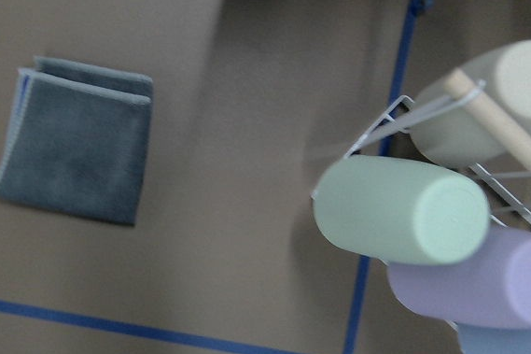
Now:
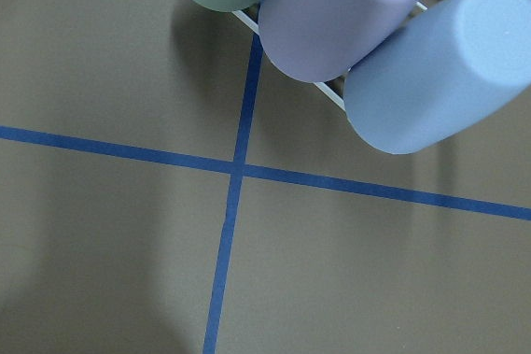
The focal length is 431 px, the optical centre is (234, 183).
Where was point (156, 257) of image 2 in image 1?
out of view
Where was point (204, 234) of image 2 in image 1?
out of view
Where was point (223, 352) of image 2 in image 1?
out of view
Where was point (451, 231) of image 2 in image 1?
out of view
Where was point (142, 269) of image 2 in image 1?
out of view
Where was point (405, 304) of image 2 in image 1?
out of view
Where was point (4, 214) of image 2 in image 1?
out of view
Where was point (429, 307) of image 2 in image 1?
out of view
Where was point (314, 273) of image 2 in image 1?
out of view
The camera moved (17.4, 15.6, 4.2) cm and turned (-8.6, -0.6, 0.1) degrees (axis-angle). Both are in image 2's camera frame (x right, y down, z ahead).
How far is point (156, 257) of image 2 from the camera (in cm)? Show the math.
In image 1: out of view, so can't triangulate
Depth by eye ≈ 36.1 cm
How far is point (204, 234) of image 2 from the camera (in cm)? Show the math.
In image 1: out of view, so can't triangulate
Depth by eye ≈ 36.2 cm
